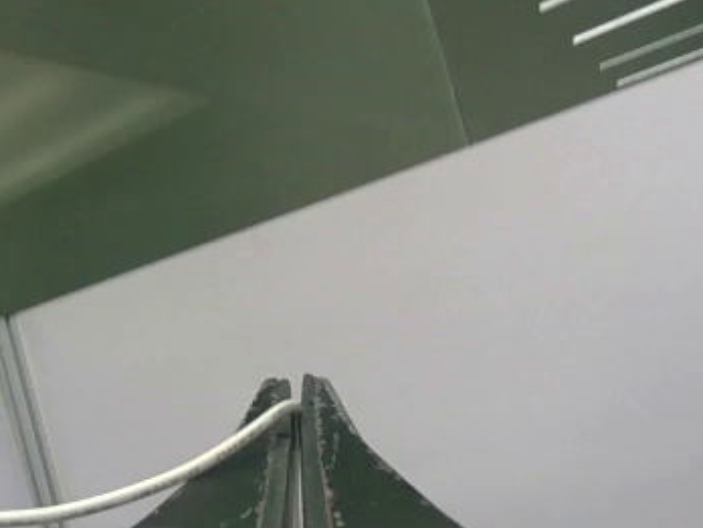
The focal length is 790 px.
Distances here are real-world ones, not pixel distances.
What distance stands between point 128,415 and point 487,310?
494 mm

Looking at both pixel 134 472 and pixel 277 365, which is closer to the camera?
pixel 277 365

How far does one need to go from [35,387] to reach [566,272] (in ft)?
2.40

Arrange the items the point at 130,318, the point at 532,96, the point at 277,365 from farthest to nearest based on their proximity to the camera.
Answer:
the point at 130,318, the point at 277,365, the point at 532,96

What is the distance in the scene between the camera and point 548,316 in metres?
0.76

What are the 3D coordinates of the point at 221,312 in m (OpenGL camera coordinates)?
(-0.153, -0.057, -0.916)

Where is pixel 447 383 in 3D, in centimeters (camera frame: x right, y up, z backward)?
(9.7, -12.2, -80.5)

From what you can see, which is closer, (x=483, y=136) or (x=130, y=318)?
(x=483, y=136)

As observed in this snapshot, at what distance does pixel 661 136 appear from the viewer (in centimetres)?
70.3

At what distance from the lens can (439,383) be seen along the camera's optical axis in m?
0.81

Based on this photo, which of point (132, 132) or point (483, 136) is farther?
point (132, 132)

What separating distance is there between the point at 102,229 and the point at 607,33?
66.2cm

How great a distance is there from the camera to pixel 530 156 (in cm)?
75.1

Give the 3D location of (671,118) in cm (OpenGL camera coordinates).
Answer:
(27.4, 12.4, -69.8)

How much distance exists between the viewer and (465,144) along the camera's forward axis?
79.8 cm

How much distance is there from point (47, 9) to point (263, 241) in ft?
1.56

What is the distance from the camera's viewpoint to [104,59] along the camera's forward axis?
1.01 metres

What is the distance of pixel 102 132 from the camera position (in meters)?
1.02

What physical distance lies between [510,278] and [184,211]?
41.8 centimetres

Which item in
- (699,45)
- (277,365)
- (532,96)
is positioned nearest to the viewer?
(699,45)

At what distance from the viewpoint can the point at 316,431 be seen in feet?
0.37

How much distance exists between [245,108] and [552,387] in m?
0.46

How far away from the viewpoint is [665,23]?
2.298 ft
